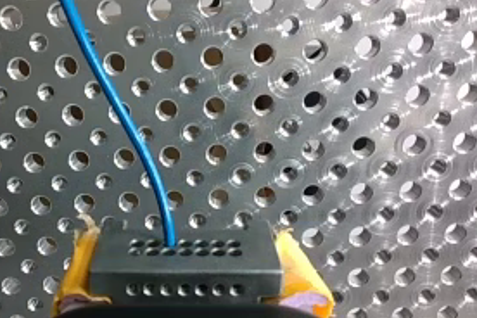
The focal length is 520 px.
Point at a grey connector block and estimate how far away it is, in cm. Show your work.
Pixel: (222, 267)
Edges: (92, 262), (279, 262)
Size in the image = 279 − 92 = 187 px
Actual size ≈ 4.4 cm
Distance = focal length × actual size ÷ size in the image = 520 × 4.4 ÷ 187 = 12.2 cm
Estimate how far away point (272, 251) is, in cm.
12.5
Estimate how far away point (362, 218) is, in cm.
22.6
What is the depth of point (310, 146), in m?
0.220
